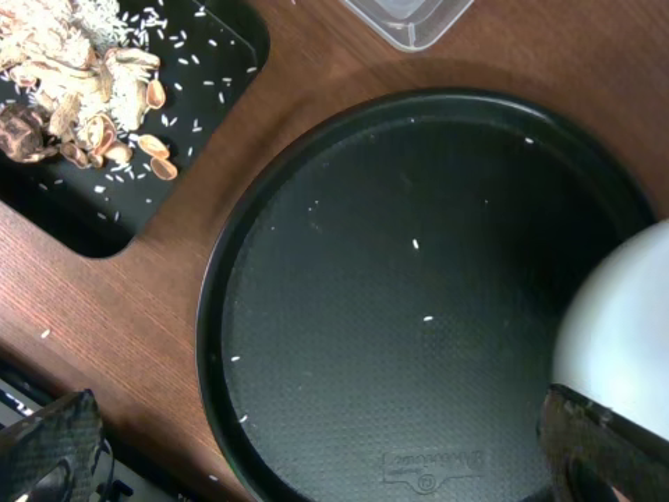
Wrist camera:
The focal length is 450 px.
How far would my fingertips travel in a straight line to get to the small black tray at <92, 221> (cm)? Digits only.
28.0

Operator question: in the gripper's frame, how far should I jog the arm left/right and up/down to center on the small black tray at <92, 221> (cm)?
16.3 left, 4.7 down

